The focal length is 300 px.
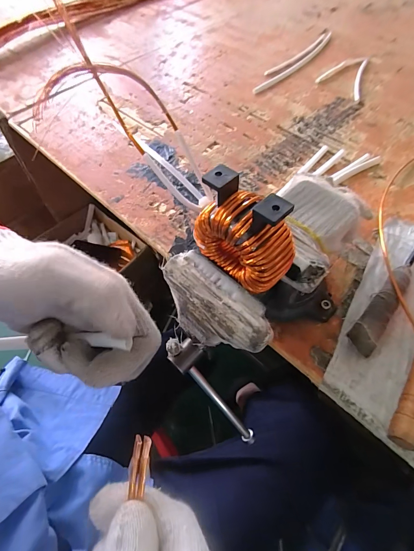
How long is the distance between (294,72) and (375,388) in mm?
655

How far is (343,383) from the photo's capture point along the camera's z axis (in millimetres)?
320

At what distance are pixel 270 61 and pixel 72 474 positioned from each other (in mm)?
840

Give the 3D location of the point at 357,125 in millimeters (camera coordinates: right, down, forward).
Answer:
(276, -274, 556)

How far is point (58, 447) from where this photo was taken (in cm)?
37.5

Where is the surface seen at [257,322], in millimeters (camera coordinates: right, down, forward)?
(38, 36, 228)

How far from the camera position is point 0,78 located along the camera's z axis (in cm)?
69.8

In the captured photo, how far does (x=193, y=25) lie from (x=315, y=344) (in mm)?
896

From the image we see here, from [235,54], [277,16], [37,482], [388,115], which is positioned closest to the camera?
[37,482]

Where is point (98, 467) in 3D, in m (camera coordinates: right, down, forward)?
(-0.132, 0.234, 0.370)

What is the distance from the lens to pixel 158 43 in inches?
30.00

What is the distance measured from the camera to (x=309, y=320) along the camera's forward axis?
0.360 meters

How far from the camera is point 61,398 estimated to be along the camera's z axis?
0.460m

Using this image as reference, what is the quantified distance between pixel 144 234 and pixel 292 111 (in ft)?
1.271

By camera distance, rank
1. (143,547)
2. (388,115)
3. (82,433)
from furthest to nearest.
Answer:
(388,115) → (82,433) → (143,547)

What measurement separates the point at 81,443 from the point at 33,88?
712 mm

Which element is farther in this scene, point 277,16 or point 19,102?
point 277,16

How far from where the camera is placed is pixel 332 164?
500 millimetres

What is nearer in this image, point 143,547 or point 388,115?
point 143,547

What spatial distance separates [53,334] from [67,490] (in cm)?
24.2

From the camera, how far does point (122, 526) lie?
6.06 inches

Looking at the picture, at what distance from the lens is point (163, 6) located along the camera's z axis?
0.885 meters

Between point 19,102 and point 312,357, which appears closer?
point 312,357
